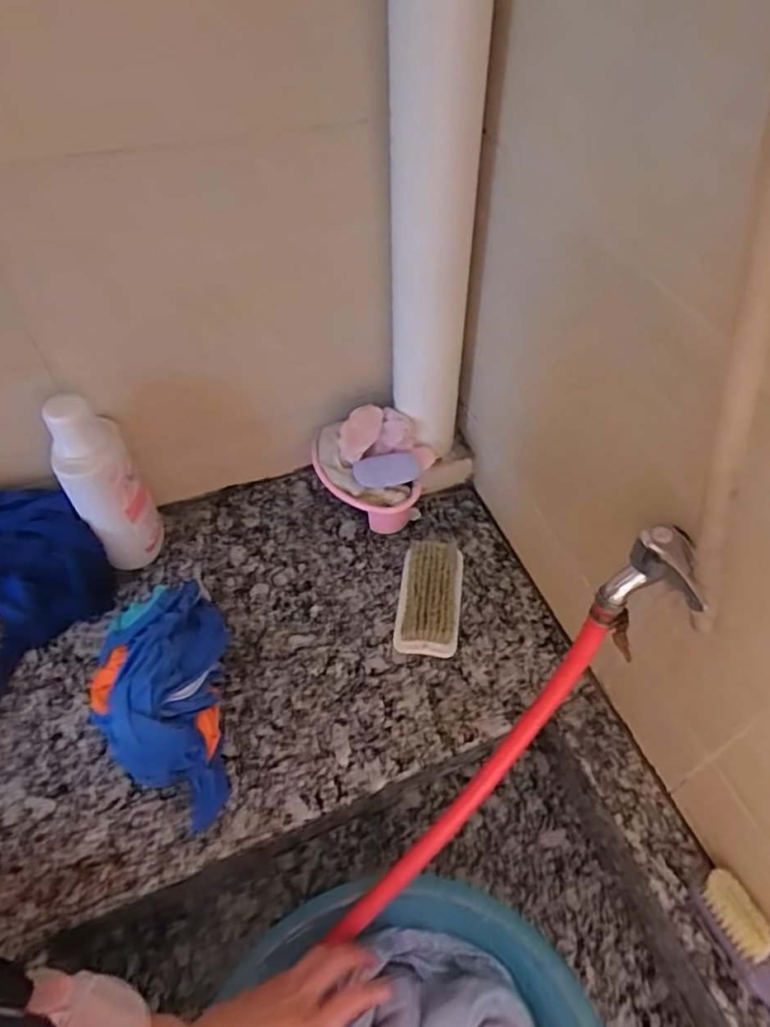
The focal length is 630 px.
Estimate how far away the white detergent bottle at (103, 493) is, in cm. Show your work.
Edges: (60, 395), (142, 568)
Actual size across the line of sight ≈ 19.7 cm
Apparent size = √((142 - 60)² + (568 - 395)²) = 191 px
Depth = focal length × actual size / apparent size = 630 × 19.7 / 191 = 65.0 cm
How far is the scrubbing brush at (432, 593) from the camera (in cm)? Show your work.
Edges: (435, 540), (422, 656)
Actual size across the line of sight ≈ 12.7 cm
Apparent size = √((435 - 422)² + (656 - 540)²) = 117 px
Depth = focal length × actual size / apparent size = 630 × 12.7 / 117 = 68.4 cm
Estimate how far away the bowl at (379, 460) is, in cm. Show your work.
Edges: (318, 432), (414, 519)
Actual size across the line of sight ≈ 15.4 cm
Apparent size = √((414 - 318)² + (519 - 432)²) = 130 px
Depth = focal length × actual size / apparent size = 630 × 15.4 / 130 = 74.6 cm
